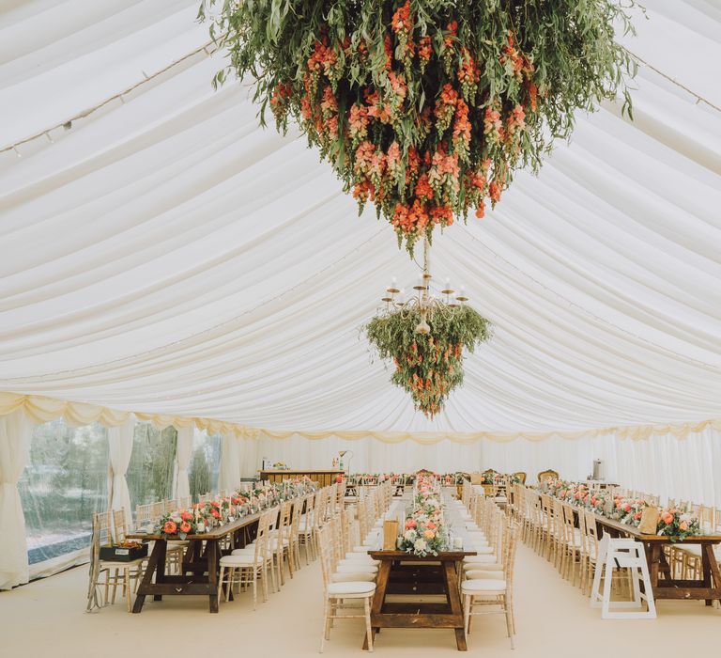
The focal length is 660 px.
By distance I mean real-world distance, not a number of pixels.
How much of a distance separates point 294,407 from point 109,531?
5.82 metres

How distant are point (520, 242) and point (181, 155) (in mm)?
3452

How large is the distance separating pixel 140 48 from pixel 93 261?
172cm

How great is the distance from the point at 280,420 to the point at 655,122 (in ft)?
46.1

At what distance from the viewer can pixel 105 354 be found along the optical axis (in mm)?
6816

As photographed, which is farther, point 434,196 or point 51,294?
point 51,294

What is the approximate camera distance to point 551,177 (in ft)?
15.7

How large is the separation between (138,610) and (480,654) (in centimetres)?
387

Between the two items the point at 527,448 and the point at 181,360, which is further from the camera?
the point at 527,448

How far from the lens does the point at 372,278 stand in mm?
8125

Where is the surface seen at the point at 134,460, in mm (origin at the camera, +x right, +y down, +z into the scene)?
(-4496, 2608, 13219)

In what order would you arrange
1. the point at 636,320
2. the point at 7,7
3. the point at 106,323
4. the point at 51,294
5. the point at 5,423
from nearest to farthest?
the point at 7,7 < the point at 51,294 < the point at 106,323 < the point at 636,320 < the point at 5,423

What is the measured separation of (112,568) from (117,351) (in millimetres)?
2626

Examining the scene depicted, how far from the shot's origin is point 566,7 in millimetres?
2221

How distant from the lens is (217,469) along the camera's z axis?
18.7 m

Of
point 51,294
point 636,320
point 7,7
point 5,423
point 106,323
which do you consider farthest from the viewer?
point 5,423

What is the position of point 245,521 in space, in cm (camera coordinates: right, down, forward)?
(-155, 259, 896)

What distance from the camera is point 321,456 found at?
22469 mm

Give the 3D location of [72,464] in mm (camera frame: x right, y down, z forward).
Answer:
(-4812, 2269, 11102)

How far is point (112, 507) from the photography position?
11352mm

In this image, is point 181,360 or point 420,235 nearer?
point 420,235

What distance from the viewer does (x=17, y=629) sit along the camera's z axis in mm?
6645

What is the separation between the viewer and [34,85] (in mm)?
2736
